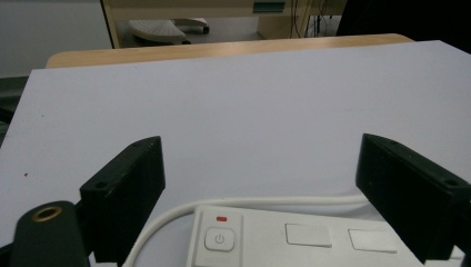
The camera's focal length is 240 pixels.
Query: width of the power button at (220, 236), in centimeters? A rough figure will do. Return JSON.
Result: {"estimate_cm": 2}
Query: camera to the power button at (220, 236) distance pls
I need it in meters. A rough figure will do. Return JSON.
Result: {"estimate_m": 0.15}
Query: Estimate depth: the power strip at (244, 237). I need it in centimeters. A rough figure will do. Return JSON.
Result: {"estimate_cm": 15}
